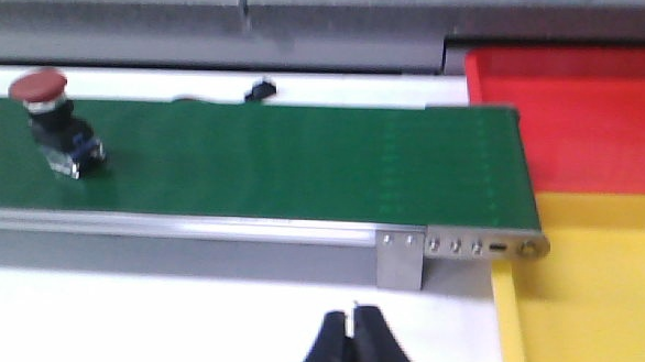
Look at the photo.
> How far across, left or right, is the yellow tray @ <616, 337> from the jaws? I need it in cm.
right: 17.9
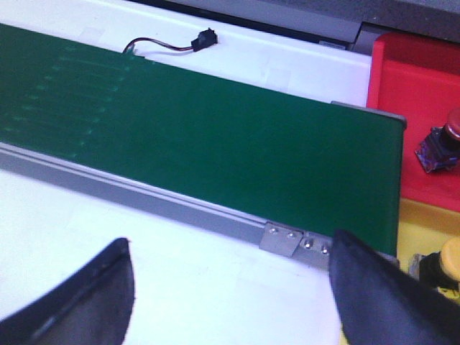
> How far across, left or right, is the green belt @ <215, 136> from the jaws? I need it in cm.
left: 1.7
